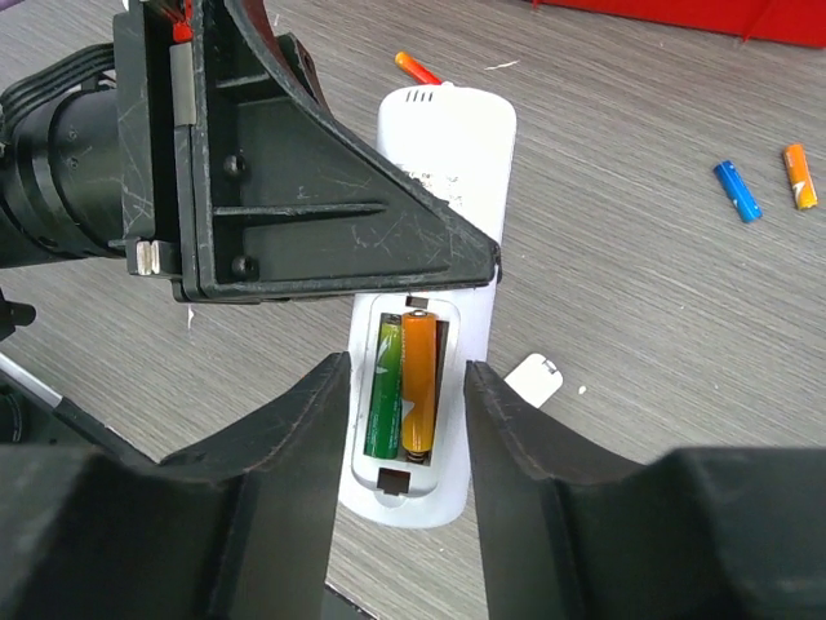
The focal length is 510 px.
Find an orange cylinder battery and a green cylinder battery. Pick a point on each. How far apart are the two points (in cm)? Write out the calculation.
Orange cylinder battery: pixel (420, 381), depth ~ 15.1 cm
Green cylinder battery: pixel (385, 388), depth ~ 15.3 cm
Gap in the image plane ~ 1.1 cm
Depth gap = 15.3 - 15.1 = 0.2 cm
Straight-line distance = sqrt(gap in the image plane**2 + depth gap**2) = sqrt(1.1**2 + 0.2**2) = 1.1 cm
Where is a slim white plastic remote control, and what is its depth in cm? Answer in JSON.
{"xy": [445, 142], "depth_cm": 15.1}
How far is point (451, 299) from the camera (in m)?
0.152
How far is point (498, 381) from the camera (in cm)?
12.1
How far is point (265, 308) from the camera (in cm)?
36.0
